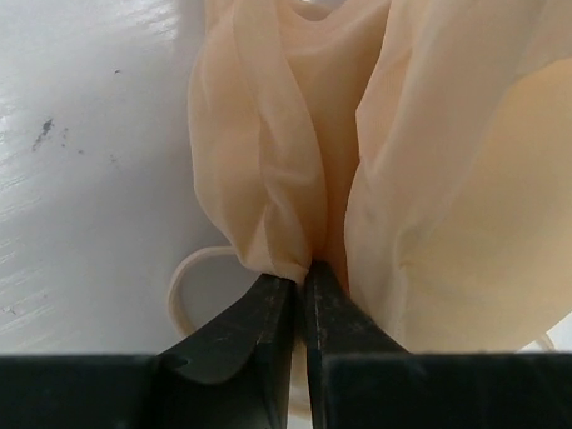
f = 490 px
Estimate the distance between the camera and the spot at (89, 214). The depth is 133 mm.
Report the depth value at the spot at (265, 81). About 107 mm.
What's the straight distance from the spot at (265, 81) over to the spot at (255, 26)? About 14 mm.
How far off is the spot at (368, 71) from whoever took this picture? I'd say 112 mm.
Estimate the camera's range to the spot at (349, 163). Around 116 mm.
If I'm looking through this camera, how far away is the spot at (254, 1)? I'd say 111 mm.
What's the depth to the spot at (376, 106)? Roughly 106 mm from the viewpoint.
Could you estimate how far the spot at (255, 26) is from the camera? Roughly 110 mm from the viewpoint.
